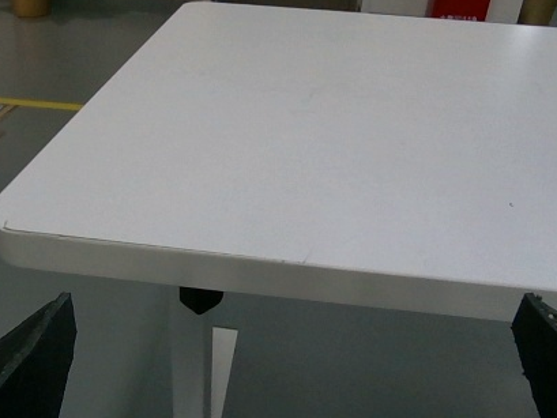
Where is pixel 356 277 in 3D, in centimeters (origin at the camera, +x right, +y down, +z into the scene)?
(4.1, 3.7, 29.6)

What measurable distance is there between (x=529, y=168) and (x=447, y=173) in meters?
0.071

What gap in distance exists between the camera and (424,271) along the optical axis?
29.8 cm

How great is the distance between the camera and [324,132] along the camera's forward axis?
45.0cm

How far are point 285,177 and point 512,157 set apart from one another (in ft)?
0.634

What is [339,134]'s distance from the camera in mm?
452

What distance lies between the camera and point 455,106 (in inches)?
20.93

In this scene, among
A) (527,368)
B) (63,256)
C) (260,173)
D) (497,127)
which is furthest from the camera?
(497,127)

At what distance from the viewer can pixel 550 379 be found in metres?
0.092

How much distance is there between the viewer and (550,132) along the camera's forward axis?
19.59 inches

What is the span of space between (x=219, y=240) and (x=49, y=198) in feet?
0.369

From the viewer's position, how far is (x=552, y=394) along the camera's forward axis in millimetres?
92

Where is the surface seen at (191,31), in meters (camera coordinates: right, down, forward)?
(-0.111, -0.225, 0.683)

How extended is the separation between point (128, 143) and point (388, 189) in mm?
191

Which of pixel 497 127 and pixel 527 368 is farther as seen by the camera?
pixel 497 127

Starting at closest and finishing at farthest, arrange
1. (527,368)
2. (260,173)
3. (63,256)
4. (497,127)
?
(527,368), (63,256), (260,173), (497,127)

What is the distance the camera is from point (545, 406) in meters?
0.094

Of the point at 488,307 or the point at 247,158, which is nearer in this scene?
the point at 488,307

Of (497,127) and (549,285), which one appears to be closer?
(549,285)

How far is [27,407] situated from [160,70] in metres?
0.506

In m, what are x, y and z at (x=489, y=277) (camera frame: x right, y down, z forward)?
(0.113, 0.037, 0.300)

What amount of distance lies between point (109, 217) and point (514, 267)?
0.760 ft

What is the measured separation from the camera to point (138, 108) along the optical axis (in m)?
0.461
